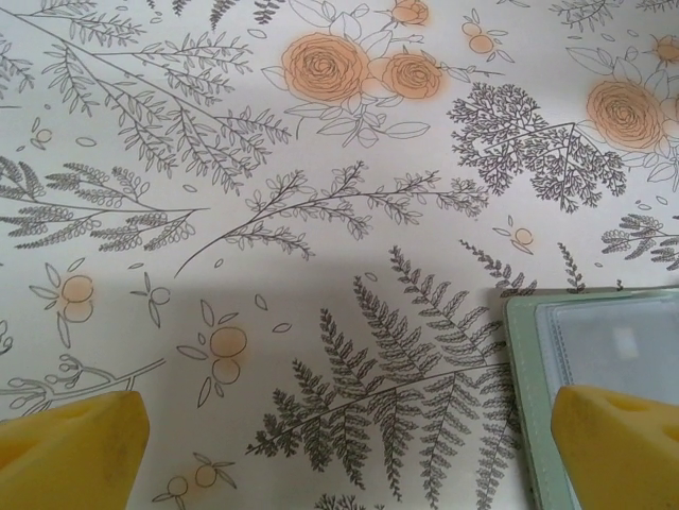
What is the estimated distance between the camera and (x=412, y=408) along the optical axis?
0.147m

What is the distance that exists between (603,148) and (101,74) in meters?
0.229

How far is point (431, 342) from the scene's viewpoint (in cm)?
15.5

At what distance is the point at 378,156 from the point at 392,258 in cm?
4.6

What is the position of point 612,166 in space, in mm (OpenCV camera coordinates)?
(124, -41, 189)

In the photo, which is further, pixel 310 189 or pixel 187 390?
pixel 310 189

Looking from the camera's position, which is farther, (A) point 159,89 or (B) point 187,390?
(A) point 159,89

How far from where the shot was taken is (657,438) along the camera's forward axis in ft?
0.217

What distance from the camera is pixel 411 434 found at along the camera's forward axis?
0.474ft

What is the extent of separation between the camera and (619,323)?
154 mm

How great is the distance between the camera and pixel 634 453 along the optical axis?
6.9 centimetres

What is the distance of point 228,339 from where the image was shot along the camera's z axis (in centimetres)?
14.8

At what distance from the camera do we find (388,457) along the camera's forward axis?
141 millimetres

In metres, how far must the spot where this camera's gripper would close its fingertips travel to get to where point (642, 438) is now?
0.054

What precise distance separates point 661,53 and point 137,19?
0.263 meters

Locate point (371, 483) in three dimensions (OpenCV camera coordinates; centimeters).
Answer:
(1.0, 7.7, 13.8)

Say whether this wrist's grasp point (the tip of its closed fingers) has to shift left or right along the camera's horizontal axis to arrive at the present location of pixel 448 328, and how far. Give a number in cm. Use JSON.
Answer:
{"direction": "right", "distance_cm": 3.8}

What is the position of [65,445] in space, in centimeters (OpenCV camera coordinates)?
(-4.7, 3.2, 6.8)

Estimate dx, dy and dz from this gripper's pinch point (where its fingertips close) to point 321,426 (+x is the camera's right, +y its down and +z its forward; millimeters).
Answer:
(-9, 25, 49)

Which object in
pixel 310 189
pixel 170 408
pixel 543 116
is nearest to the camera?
pixel 170 408

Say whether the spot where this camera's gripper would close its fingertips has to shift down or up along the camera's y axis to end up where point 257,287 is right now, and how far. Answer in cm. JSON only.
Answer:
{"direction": "up", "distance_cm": 2.2}

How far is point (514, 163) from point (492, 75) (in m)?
0.048

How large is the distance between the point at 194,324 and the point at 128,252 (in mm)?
38

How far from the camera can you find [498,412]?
150 mm

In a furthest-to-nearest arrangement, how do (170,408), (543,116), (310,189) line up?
(543,116) > (310,189) > (170,408)

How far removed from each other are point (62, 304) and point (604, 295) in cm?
20.4
